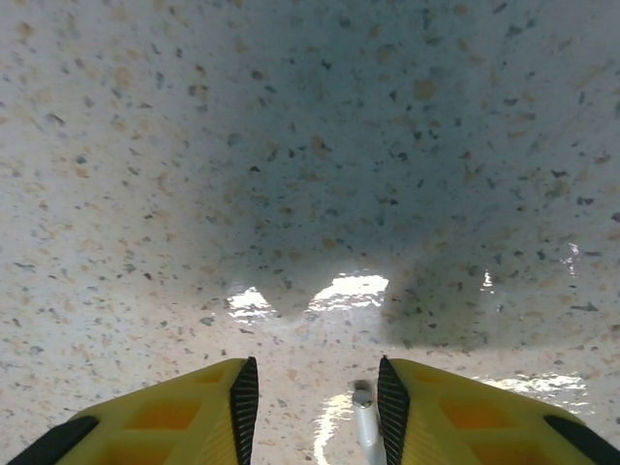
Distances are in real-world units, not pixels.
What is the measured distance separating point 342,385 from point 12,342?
11.7cm

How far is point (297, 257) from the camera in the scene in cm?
9.6

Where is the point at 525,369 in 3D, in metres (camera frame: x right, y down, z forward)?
(0.055, 0.034, 0.097)

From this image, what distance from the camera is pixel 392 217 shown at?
8.7 centimetres

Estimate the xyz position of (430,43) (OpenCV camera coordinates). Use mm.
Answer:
(23, -36, 71)

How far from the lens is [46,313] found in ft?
0.403

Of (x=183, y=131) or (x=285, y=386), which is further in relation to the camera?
(x=285, y=386)

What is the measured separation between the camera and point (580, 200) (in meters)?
0.077

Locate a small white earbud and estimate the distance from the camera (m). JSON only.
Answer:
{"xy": [364, 427], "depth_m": 0.116}

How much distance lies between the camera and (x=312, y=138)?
8.3 centimetres

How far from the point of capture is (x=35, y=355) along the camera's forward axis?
0.436ft

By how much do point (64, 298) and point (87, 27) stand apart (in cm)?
8.0

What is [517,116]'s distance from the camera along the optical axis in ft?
0.241

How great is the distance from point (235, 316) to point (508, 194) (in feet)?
0.250

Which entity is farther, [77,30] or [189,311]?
[189,311]

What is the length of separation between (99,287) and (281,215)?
0.064 m

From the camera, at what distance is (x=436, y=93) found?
0.075m

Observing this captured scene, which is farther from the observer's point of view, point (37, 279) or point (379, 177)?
point (37, 279)
